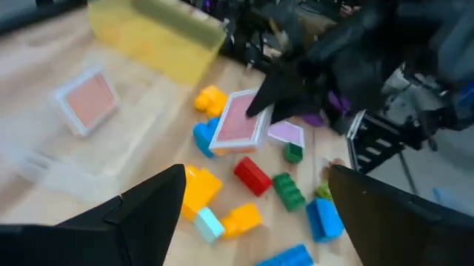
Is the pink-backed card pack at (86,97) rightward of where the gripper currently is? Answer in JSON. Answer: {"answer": false}
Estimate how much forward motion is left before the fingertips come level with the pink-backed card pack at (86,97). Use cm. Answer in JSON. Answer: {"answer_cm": 23.8}
